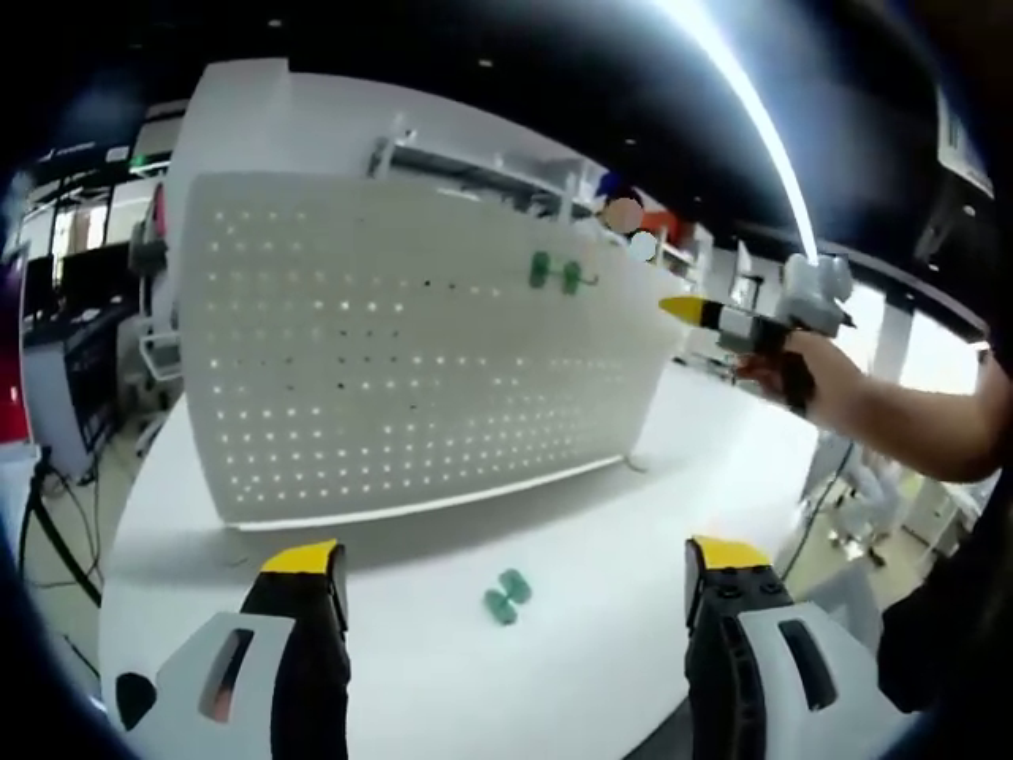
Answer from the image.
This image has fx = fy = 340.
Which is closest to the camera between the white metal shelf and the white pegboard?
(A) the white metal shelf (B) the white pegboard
(B)
